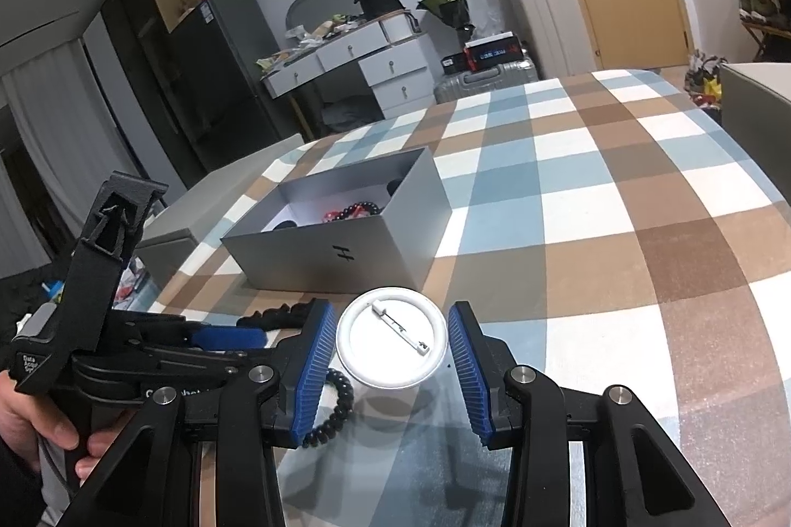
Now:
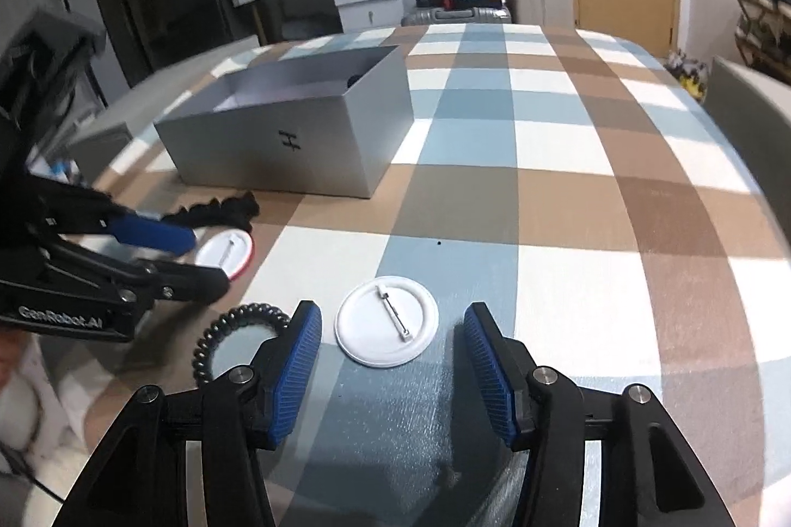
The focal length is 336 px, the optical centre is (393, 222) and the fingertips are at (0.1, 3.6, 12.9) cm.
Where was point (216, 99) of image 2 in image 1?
[274, 210]
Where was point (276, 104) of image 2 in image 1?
[328, 222]
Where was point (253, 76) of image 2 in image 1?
[304, 186]
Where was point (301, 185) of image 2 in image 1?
[358, 288]
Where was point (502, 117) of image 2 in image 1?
[530, 192]
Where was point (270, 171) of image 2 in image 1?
[330, 278]
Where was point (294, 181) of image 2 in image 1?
[352, 285]
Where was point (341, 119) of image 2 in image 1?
[384, 233]
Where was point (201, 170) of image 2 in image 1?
[268, 276]
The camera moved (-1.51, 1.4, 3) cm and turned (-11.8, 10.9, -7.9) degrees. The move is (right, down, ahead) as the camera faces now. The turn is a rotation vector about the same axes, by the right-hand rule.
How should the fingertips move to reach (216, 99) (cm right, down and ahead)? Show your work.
In image 1: (274, 210)
Lens distortion: too large to triangulate
Depth ≈ 26.8 cm
Right of the camera ≈ -16.5 cm
Down from the camera ≈ -11.5 cm
Offset = (right, down, depth) − fingertips = (-16.5, -11.5, 26.8) − (0.1, 3.6, 12.9) = (-16.6, -15.1, 13.9) cm
Between the fingers? no
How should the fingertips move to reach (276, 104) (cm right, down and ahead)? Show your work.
In image 1: (328, 222)
Lens distortion: too large to triangulate
Depth ≈ 16.4 cm
Right of the camera ≈ -6.2 cm
Down from the camera ≈ -6.3 cm
Offset = (right, down, depth) − fingertips = (-6.2, -6.3, 16.4) − (0.1, 3.6, 12.9) = (-6.3, -9.9, 3.5) cm
Between the fingers? no
